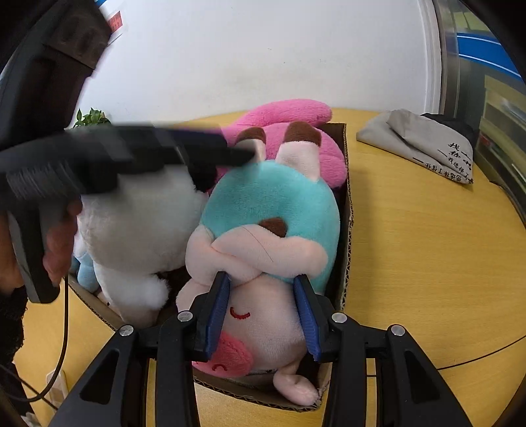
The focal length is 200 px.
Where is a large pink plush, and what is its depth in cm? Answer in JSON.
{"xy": [296, 131], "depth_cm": 12.5}
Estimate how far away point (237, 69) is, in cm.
59.4
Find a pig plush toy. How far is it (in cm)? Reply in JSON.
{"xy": [263, 236], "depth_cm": 11.2}
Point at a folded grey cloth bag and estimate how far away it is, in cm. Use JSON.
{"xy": [424, 145], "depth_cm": 30.6}
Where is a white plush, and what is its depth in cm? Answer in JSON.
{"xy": [138, 223], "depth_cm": 14.1}
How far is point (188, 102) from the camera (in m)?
0.742
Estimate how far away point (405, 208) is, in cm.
24.6
